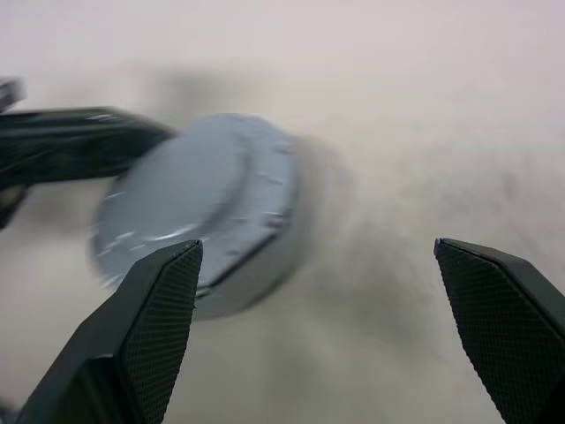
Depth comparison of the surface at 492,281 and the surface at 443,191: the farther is the surface at 443,191.
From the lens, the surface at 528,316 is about 6.5 centimetres away.
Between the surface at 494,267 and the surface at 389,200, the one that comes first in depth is the surface at 494,267.
